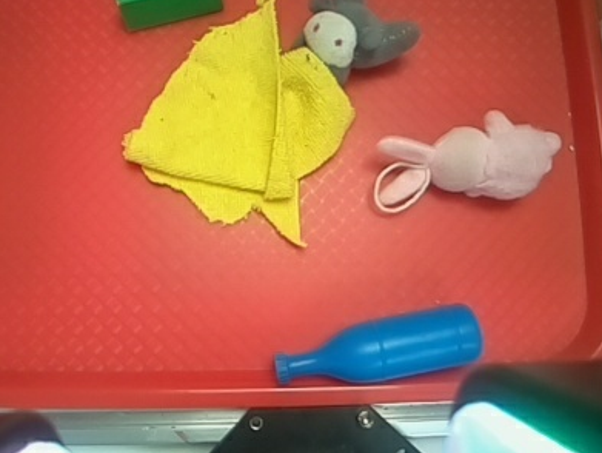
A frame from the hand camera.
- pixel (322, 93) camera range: 28.5 cm
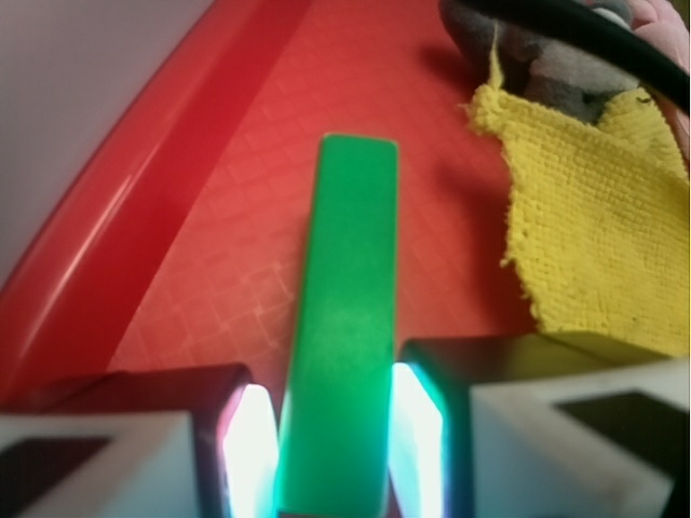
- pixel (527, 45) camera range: 8.8 cm
